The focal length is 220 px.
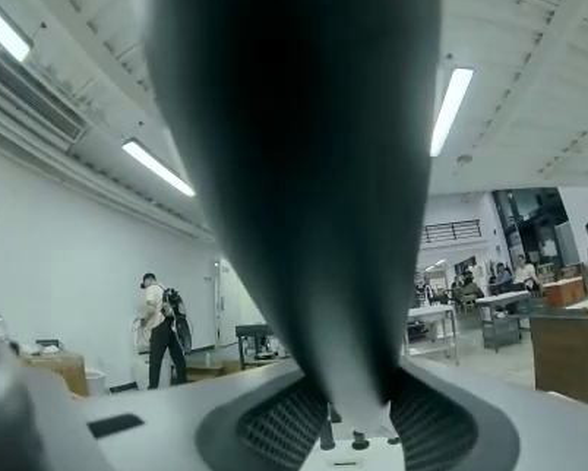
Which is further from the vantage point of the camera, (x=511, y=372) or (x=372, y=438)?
(x=511, y=372)

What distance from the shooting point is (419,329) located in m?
3.047

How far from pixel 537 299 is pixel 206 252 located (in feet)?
23.519

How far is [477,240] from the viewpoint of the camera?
177.18 inches

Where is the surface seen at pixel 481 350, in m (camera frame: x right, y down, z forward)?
(2.669, 1.727, 2.232)

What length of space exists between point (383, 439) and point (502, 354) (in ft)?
9.625

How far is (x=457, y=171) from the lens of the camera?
9.805 ft

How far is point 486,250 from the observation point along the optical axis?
4.374 meters

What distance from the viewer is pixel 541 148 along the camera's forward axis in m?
1.959

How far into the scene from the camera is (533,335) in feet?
2.463

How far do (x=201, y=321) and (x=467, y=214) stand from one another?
7.125 meters

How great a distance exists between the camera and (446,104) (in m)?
1.520

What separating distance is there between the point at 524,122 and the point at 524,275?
9.799 feet

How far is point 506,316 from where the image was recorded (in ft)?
7.328

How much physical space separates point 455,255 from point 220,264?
600.3 centimetres

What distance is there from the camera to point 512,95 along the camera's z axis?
138.6 cm

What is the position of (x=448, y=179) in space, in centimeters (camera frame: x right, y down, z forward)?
(258.2, -103.4, 314.3)

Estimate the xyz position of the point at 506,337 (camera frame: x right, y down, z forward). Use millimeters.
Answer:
(3139, 1576, 2146)

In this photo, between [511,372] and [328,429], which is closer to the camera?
[328,429]

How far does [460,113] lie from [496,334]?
3.037 m
